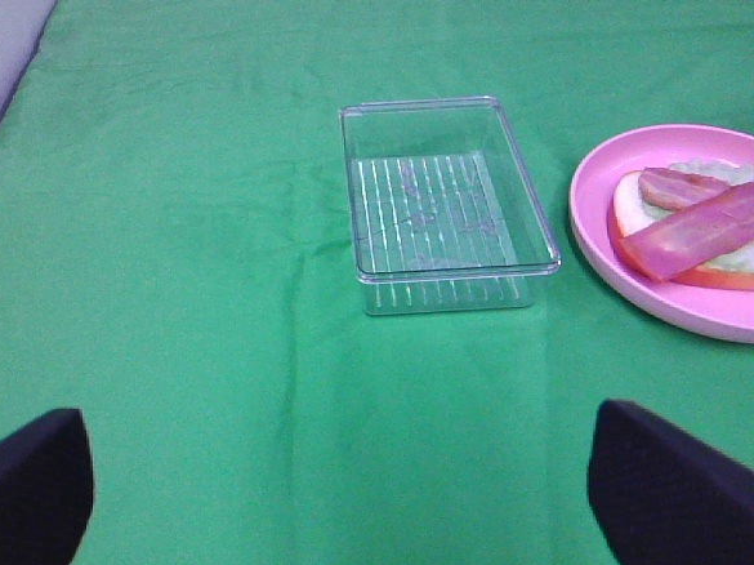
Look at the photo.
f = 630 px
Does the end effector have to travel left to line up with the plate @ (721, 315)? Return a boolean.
false
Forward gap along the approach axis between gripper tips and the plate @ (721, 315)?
294 millimetres
